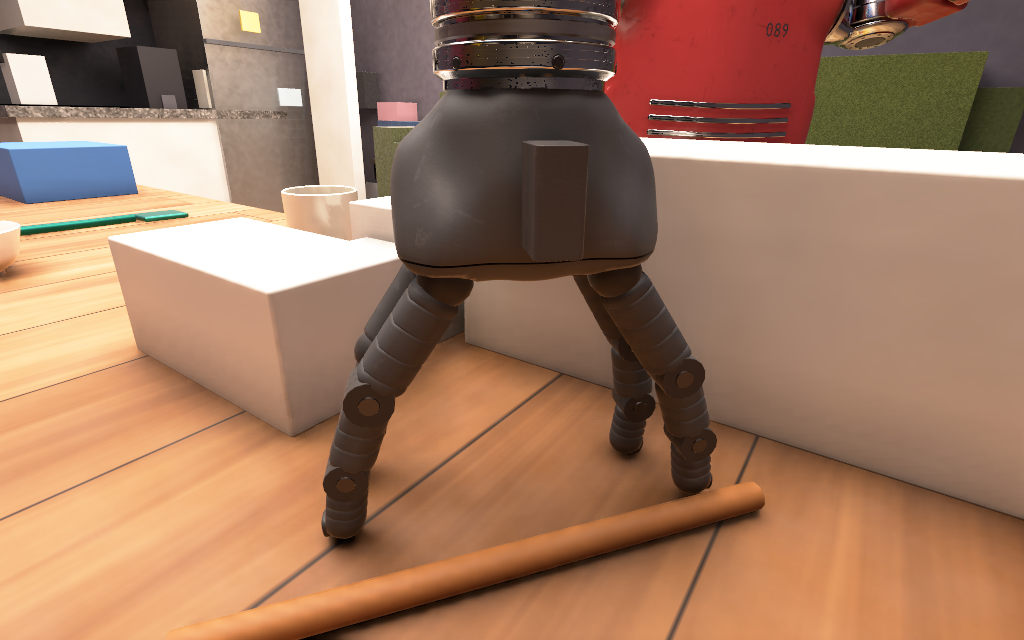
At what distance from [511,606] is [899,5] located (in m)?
0.860

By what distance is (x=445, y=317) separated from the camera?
171mm

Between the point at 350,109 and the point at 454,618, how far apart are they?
4.237 metres

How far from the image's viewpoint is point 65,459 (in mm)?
246

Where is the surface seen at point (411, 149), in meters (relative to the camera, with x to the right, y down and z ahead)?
(-0.032, -0.053, 0.162)

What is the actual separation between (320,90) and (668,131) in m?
3.988

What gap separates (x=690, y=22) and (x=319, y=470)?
26.62 inches

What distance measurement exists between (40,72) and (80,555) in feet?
14.431

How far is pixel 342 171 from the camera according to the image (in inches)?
161.41

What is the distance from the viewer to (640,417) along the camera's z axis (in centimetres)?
24.6

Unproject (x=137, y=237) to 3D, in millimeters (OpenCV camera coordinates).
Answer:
(-238, -52, 328)

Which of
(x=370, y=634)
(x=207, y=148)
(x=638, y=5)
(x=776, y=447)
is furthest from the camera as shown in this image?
(x=207, y=148)

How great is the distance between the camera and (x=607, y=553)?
20.0 centimetres

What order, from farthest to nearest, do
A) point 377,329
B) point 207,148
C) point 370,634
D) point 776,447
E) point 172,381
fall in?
point 207,148, point 172,381, point 776,447, point 377,329, point 370,634

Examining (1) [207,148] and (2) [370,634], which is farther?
(1) [207,148]

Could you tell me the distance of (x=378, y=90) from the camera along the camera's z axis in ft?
15.623

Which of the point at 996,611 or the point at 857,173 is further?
the point at 857,173

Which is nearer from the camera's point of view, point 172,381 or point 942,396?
point 942,396

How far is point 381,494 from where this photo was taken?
228 millimetres

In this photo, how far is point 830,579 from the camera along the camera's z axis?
0.625 ft

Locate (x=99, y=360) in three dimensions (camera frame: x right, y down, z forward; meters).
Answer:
(-0.274, 0.027, 0.343)

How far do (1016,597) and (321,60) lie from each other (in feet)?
14.792

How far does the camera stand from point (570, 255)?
14.2 centimetres
